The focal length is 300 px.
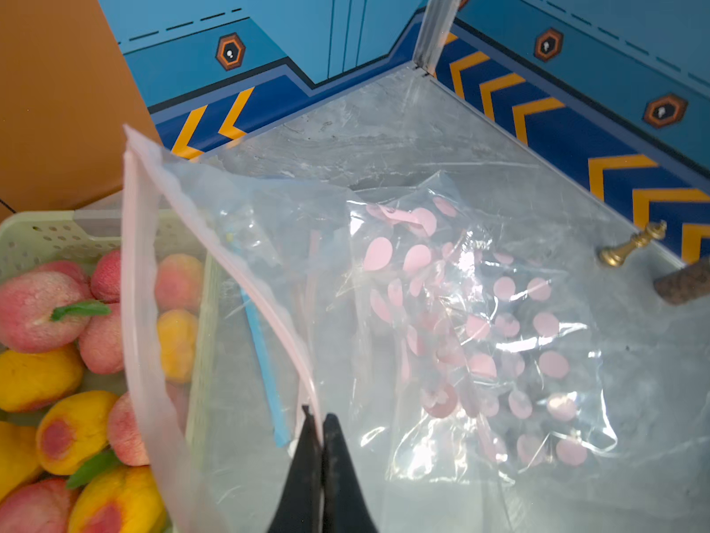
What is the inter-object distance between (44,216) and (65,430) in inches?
7.87

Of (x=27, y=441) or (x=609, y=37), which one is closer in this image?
(x=27, y=441)

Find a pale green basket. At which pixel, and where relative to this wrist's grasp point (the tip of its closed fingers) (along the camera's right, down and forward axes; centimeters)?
(45, 230), offset (-31.9, -8.4, 18.7)

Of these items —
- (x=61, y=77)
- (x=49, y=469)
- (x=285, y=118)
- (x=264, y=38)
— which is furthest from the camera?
(x=285, y=118)

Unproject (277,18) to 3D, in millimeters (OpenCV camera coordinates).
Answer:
(-116, -340, 422)

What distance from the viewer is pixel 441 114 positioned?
589 millimetres

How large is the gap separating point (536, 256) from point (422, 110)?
1.063 ft

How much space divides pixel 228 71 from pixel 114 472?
472 mm

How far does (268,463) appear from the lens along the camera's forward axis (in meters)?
0.287

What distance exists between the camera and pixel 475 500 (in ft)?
1.020

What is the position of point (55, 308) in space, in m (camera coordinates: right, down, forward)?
(-0.253, 0.033, 0.226)

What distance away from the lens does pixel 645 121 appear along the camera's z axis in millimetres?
514

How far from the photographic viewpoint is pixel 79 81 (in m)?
0.305

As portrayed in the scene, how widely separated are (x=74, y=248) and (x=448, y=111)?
63.4 cm

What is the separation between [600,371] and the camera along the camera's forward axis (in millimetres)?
399

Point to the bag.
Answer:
[460, 322]

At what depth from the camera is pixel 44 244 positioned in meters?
0.293

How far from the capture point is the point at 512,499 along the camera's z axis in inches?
12.52

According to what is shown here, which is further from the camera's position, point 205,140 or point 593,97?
point 593,97

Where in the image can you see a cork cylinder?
[697, 280]
